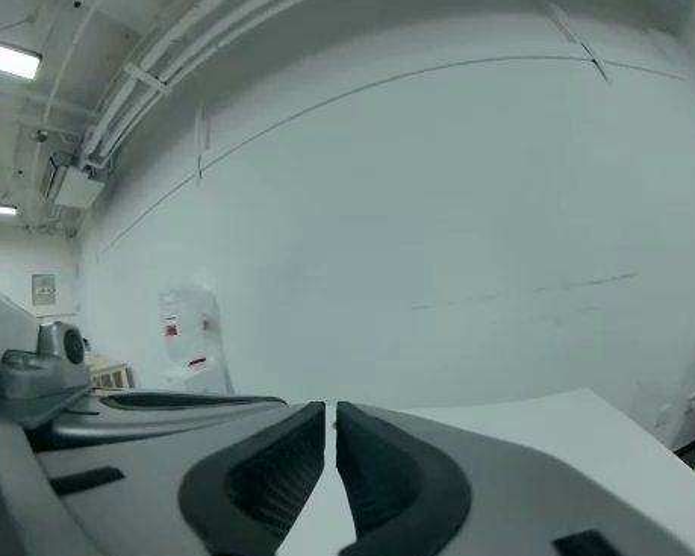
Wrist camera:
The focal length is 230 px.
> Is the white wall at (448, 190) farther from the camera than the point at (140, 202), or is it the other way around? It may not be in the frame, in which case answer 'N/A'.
point at (140, 202)
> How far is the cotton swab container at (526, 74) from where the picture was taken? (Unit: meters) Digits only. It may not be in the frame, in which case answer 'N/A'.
N/A
